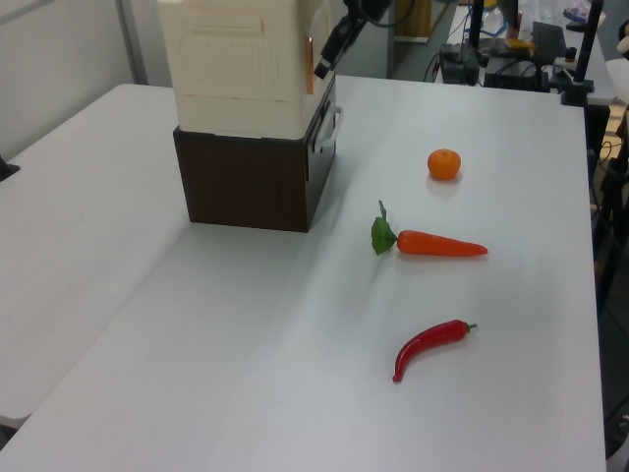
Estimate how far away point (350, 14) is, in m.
0.971
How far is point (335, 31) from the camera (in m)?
0.963
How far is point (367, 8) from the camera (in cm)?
95.9
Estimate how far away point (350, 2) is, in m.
0.965
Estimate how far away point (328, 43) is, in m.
0.983
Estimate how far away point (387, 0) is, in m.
0.958
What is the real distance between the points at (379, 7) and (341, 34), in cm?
7.6
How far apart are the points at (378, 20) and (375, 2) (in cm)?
3.8
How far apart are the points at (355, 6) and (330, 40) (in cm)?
6.5
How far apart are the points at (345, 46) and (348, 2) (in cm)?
7.1
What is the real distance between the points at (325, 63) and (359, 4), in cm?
11.4
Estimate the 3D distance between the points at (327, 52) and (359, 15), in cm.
7.8
